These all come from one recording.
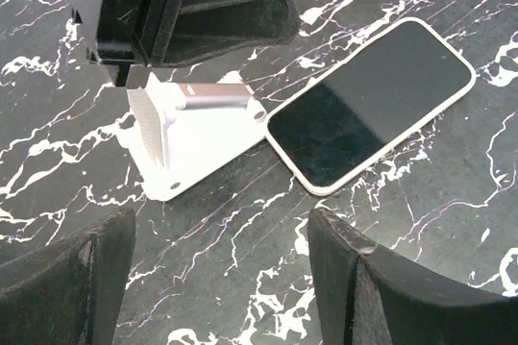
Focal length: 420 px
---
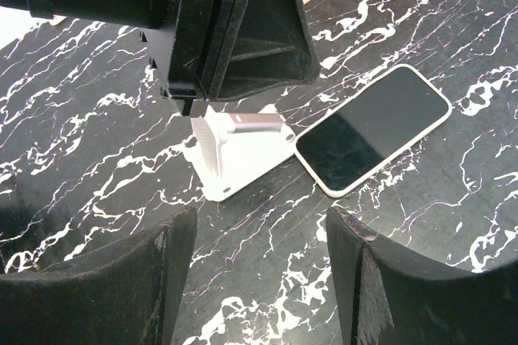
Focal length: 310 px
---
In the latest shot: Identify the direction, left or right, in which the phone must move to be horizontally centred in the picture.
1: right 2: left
2
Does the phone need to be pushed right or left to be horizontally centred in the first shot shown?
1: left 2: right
1
